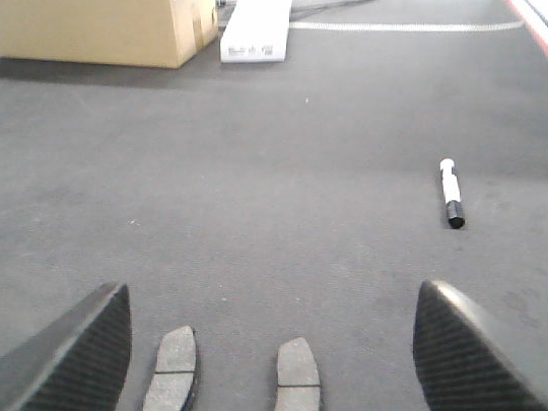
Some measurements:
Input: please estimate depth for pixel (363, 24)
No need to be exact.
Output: 131 cm
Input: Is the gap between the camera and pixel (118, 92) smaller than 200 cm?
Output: yes
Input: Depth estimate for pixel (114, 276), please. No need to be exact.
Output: 53 cm
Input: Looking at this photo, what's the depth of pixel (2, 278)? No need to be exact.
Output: 53 cm
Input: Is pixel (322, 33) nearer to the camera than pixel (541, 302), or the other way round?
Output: pixel (541, 302)
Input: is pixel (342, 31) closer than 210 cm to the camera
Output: yes
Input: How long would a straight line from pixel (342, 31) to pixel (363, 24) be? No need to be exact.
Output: 8 cm
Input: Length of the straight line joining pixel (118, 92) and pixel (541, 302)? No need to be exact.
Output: 80 cm
